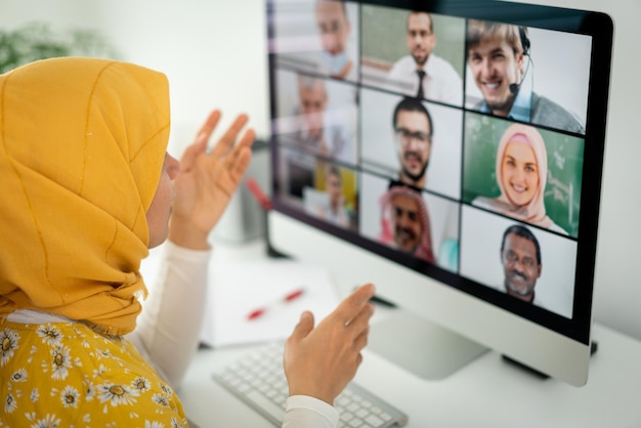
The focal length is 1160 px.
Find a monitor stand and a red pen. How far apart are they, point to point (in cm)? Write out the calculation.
Monitor stand: pixel (421, 345), depth ≈ 182.1 cm
Red pen: pixel (282, 300), depth ≈ 198.2 cm
Difference in the image plane ≈ 23.2 cm
Depth difference = 198.2 - 182.1 = 16.1 cm
Distance = √(difference in the image plane² + depth difference²) = √(23.2² + 16.1²) = 28.2 cm
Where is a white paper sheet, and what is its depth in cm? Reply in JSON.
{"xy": [266, 295], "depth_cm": 200.5}
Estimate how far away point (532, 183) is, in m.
1.537
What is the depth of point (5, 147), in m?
1.407
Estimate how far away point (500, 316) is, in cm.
163.0
